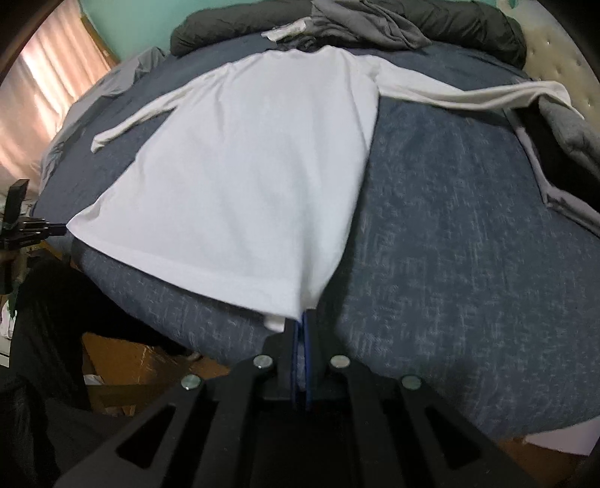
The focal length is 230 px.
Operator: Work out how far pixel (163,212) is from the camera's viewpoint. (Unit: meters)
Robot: 0.220 meters
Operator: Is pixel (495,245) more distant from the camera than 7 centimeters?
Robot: yes
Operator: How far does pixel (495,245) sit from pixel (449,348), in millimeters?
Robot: 99 millimeters
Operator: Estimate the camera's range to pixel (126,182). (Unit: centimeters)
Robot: 26.7 centimeters
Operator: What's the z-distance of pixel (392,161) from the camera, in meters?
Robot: 0.213 meters
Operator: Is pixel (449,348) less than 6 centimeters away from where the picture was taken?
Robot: no
